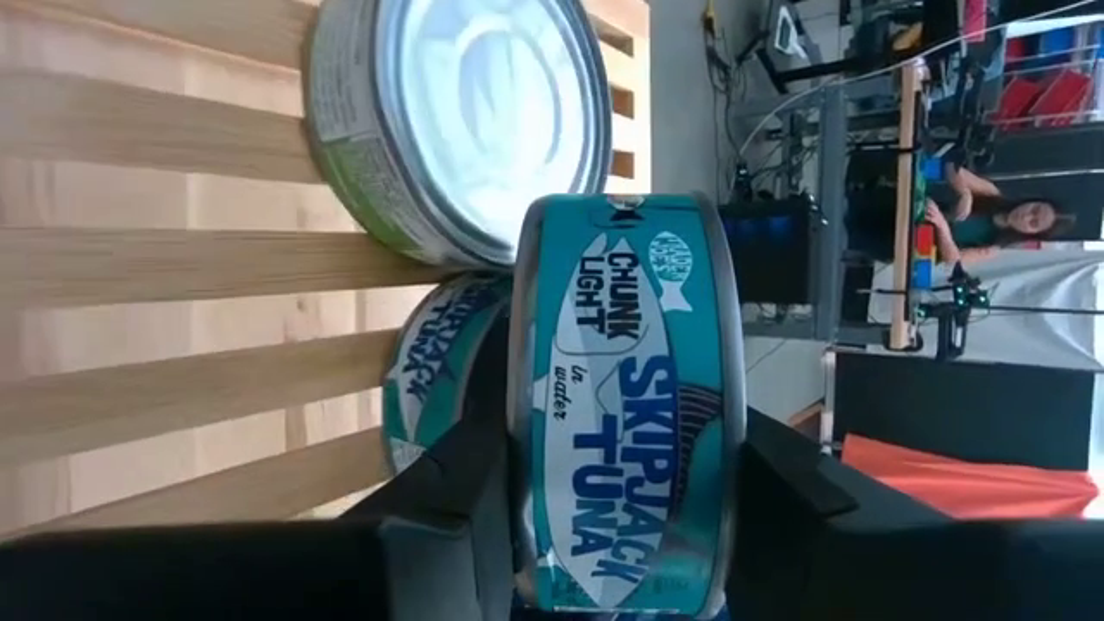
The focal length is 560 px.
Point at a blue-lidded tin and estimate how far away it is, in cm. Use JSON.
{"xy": [627, 344], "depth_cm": 8.2}
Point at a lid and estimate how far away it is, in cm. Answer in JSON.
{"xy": [492, 92], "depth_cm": 14.0}
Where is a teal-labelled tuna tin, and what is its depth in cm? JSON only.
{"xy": [435, 373], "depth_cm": 14.1}
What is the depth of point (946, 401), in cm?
228.0
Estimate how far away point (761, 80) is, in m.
3.212
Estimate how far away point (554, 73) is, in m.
0.159
